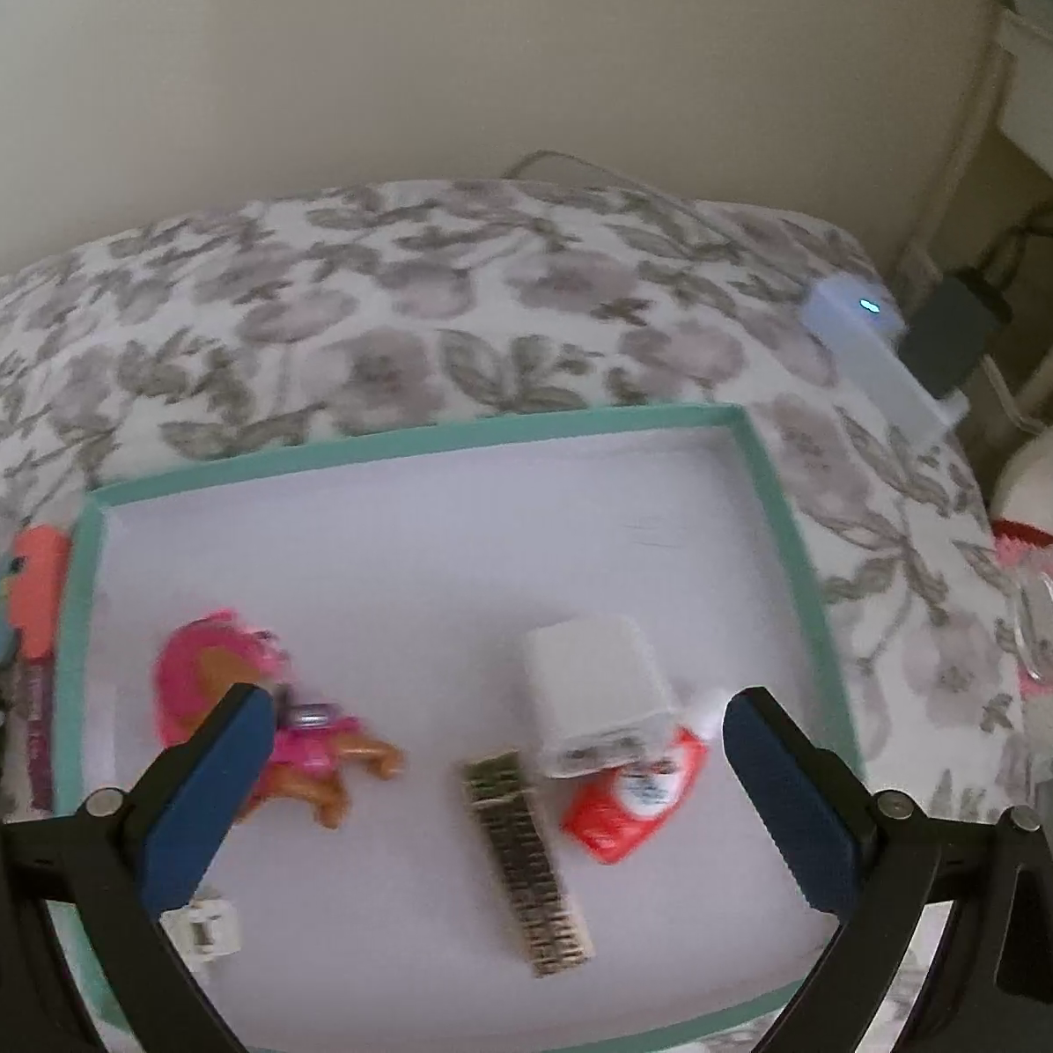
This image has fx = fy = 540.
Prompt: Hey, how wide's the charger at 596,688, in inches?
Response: about 1.6 in

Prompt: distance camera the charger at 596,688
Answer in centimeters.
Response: about 15.0 cm

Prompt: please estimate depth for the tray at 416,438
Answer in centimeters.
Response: about 20.3 cm

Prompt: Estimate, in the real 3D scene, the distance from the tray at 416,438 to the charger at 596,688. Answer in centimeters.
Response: about 11.4 cm

